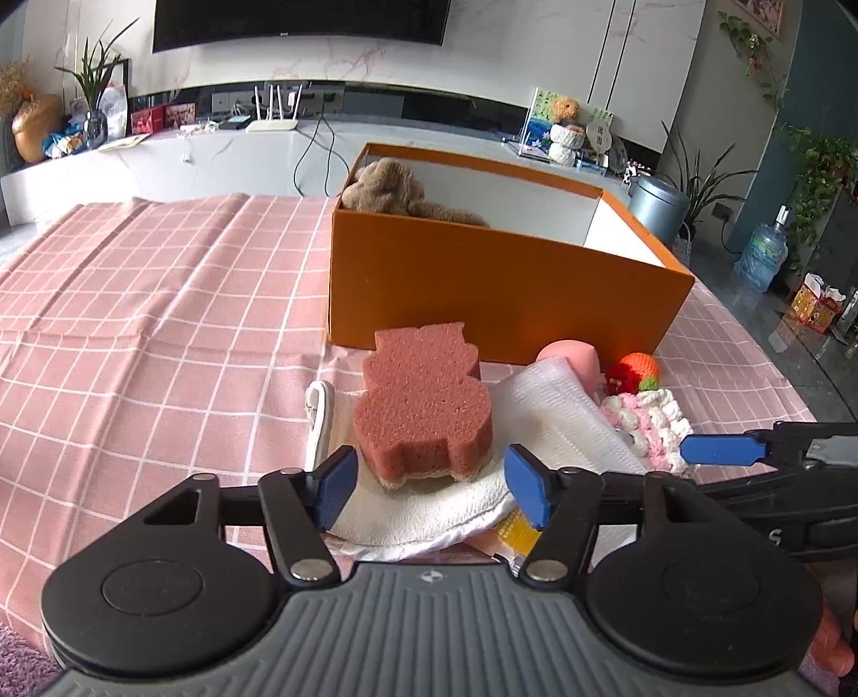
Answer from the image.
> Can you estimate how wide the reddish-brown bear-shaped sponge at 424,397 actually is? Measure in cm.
It's about 7.3 cm across.
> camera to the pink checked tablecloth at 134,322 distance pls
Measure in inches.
I'd say 11.2 in.
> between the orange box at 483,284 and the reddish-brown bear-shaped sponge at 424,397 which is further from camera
the orange box
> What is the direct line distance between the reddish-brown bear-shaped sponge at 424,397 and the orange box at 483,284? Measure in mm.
Approximately 104 mm.
